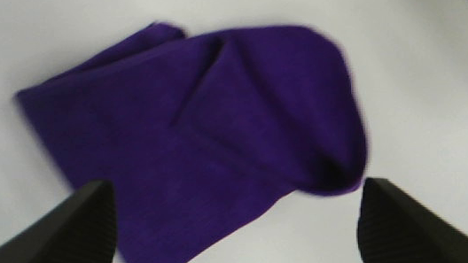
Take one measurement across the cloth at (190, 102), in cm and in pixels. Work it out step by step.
Actual span ~ 14.1 cm
Edges: (154, 24), (247, 223)
Span in the image = sqrt((247 - 154)**2 + (223 - 24)**2) = 220 px
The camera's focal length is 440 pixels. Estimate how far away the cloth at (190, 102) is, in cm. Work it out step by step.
Depth = focal length * actual span / span in the image = 440 * 14.1 / 220 = 28.2 cm
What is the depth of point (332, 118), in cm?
32.4
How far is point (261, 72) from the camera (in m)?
0.310
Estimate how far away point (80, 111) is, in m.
0.252
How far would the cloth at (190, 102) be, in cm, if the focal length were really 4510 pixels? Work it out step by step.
Depth = focal length * actual span / span in the image = 4510 * 14.1 / 220 = 289.1 cm
